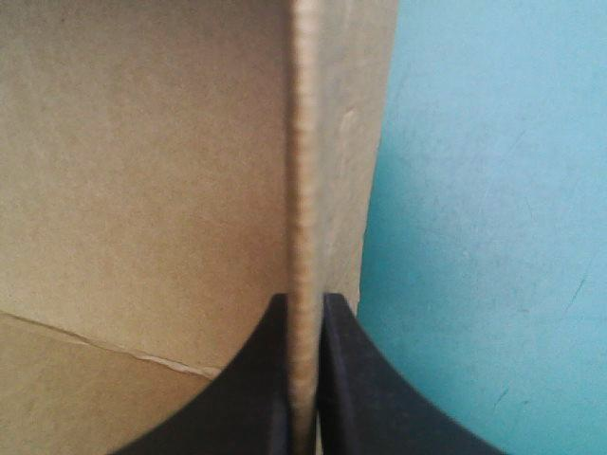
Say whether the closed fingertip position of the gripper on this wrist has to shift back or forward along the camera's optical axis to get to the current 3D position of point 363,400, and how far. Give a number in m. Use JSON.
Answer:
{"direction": "back", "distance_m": 0.049}

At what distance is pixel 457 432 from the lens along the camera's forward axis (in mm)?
65

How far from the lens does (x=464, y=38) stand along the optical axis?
30.3cm

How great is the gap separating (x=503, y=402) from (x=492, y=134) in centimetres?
16.5

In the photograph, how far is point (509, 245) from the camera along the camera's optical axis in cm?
29.1

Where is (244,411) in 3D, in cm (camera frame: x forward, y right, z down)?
(7.0, -0.9, 3.0)

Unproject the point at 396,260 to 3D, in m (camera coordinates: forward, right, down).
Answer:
(0.304, 0.061, 0.036)

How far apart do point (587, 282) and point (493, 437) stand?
4.31 inches

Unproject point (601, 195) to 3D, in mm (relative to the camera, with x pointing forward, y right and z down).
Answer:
(281, 178, -6)

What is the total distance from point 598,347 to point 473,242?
0.091m

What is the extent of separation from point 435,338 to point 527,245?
0.264ft

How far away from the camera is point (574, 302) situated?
28.1 cm

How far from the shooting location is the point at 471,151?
298mm

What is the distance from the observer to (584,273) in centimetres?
28.0

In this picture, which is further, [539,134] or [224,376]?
[539,134]

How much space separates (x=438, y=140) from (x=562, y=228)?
0.297 ft

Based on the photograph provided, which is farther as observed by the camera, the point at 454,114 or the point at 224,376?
the point at 454,114

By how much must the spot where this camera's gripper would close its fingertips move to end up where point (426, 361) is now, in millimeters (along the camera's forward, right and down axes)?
(176, 77, 67)

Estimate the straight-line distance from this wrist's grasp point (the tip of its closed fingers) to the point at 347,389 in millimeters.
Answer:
46

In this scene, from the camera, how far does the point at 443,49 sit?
0.305m

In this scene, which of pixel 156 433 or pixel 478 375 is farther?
pixel 478 375

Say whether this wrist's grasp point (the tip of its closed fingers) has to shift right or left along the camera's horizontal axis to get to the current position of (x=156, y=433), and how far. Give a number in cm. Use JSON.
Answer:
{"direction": "left", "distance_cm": 2.1}

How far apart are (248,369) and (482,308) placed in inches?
9.62

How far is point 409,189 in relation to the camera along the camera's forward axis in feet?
1.000

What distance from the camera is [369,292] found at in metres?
0.307
